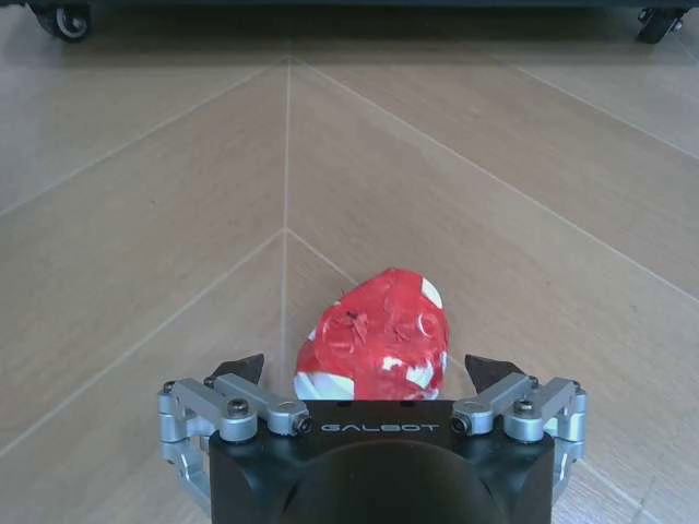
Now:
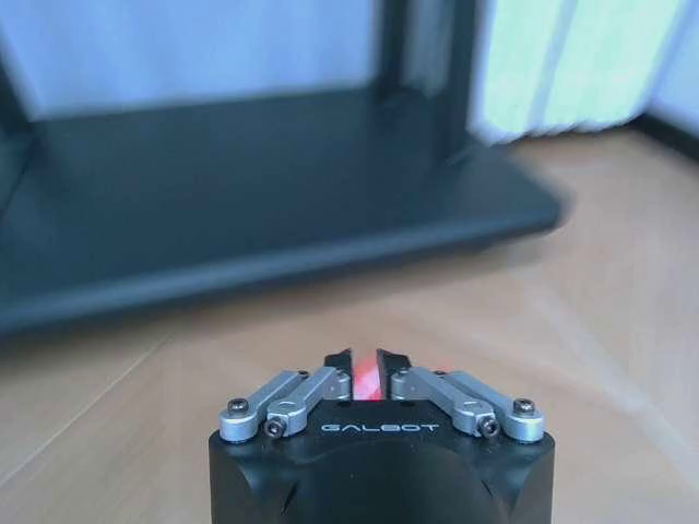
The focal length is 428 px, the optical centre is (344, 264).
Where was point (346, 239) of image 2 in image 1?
out of view
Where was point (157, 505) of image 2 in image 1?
[283, 194]
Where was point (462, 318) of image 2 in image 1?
[638, 100]
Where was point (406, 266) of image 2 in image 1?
[573, 40]
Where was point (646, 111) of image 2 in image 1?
out of view
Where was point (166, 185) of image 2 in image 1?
out of view
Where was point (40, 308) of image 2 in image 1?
out of view
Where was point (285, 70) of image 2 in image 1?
out of view
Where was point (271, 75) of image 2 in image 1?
out of view
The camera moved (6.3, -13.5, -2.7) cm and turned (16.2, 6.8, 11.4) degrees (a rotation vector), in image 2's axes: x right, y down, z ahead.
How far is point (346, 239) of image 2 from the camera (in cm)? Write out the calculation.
Same point in image 1: out of view, so can't triangulate
Depth ≈ 43.1 cm
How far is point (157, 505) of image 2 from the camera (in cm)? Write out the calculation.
Same point in image 1: (283, 194)
Lens distortion: small
Corrected for the turn = (283, 194) rotated by (-16.2, -6.8, -11.4) degrees = (229, 334)
Shift in y = 334 - 505 = -171 px
Pixels from centre = 334 - 264 = 70 px
Depth = (focal length * move down - pixels from centre * move ahead) / shift = (428 * (-13.5) - 70 * (-2.7)) / (-171) = (-5778 - (-189)) / (-171) = -5589 / (-171) = 32.7 cm
